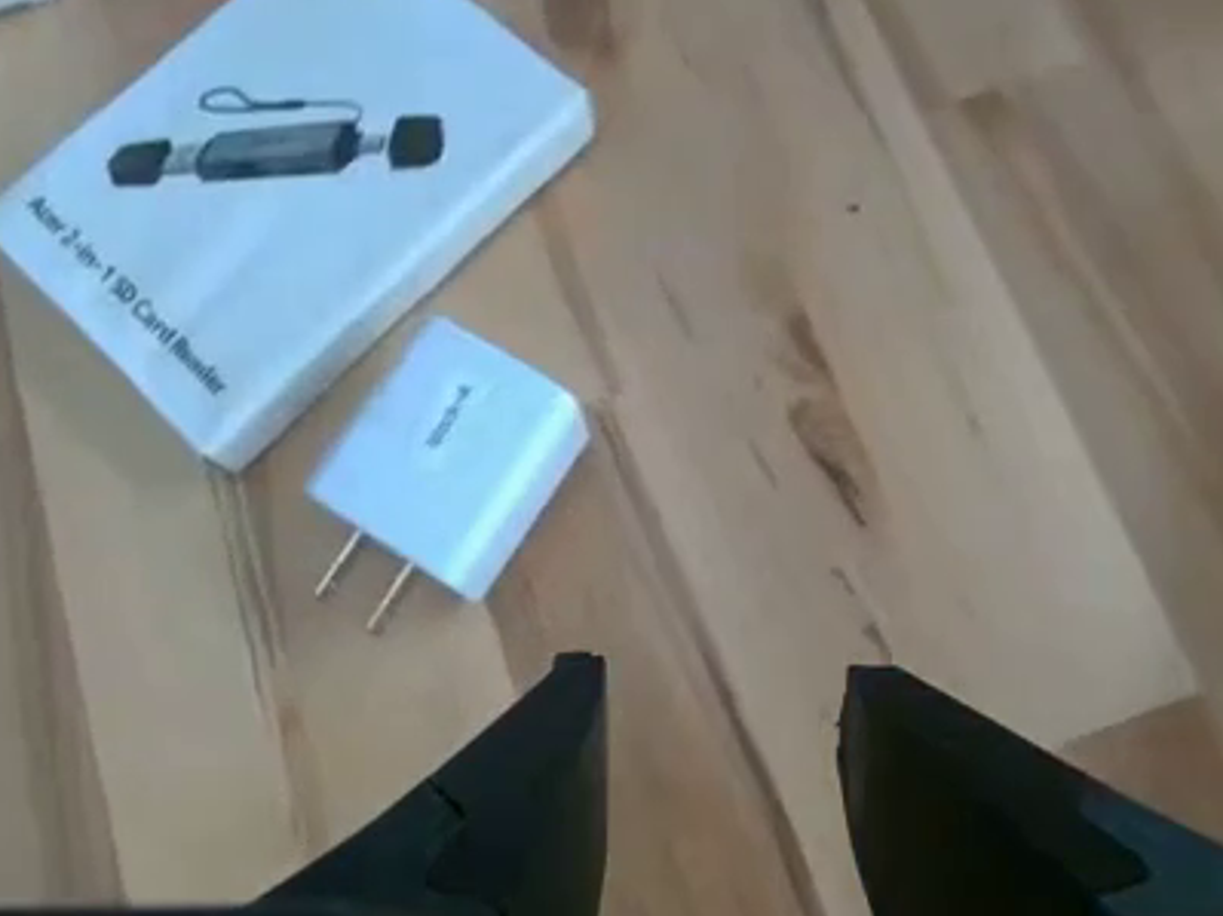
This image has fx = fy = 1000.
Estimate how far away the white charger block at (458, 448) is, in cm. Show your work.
True span ≈ 4.5 cm
Endpoints: (390, 548), (520, 358)
Span in pixels = √((520 - 390)² + (548 - 358)²) = 230 px
Depth = focal length × true span / span in pixels = 1000 × 4.5 / 230 = 19.6 cm
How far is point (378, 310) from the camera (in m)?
0.22
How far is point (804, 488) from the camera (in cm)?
21.5
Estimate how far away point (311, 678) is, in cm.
20.9
